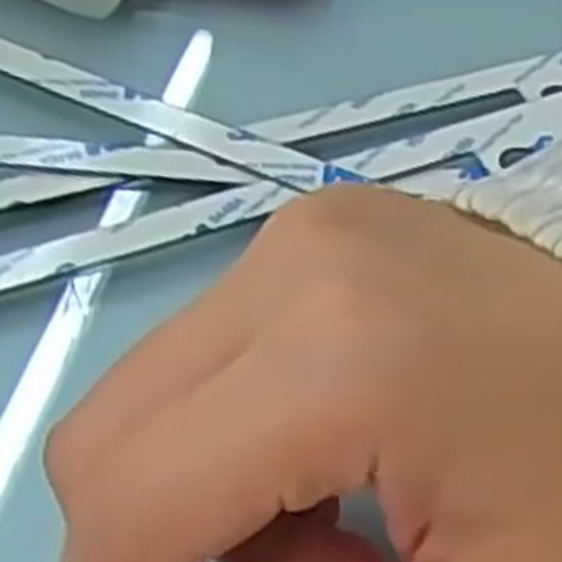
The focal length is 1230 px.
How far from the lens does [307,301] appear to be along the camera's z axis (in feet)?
0.55

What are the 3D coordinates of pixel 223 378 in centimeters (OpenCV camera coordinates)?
(-0.8, 1.3, 17.1)

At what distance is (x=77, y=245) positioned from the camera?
0.28 meters

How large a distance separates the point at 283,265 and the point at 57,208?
0.13 meters

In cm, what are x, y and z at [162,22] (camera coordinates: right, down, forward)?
(-3.5, -7.7, 36.6)

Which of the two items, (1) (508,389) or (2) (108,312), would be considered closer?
(1) (508,389)

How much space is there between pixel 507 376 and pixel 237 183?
5.55 inches

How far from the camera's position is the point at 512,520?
0.17 meters

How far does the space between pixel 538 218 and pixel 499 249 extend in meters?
0.01

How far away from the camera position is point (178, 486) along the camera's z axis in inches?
6.62

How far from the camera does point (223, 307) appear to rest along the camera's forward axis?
0.18 m

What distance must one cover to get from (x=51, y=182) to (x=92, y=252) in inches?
1.07

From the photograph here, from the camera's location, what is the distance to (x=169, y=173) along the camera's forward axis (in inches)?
11.63

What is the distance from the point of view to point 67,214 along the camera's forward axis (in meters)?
0.29

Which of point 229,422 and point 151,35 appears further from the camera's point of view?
point 151,35

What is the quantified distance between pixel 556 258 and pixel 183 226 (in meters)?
0.12

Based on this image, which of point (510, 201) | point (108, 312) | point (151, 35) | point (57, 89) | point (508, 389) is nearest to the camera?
point (508, 389)

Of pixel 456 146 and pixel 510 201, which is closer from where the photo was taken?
pixel 510 201

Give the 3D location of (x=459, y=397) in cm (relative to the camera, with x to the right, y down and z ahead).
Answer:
(2.3, 1.5, 16.1)

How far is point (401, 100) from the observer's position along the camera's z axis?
12.39 inches

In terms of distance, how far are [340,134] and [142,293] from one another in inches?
2.59

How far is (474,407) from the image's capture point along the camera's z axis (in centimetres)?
16.2

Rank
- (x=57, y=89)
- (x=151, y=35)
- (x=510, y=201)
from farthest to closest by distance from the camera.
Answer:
(x=151, y=35), (x=57, y=89), (x=510, y=201)
